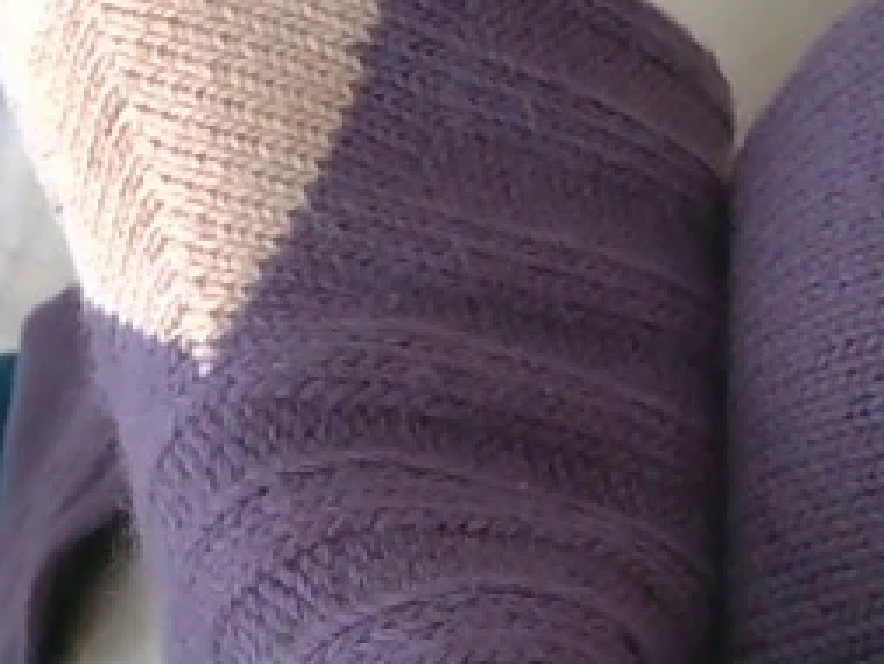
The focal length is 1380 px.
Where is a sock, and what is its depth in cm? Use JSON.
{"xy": [379, 162], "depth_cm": 9.0}
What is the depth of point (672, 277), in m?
0.10
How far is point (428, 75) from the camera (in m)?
0.09
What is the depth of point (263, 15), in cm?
9.0
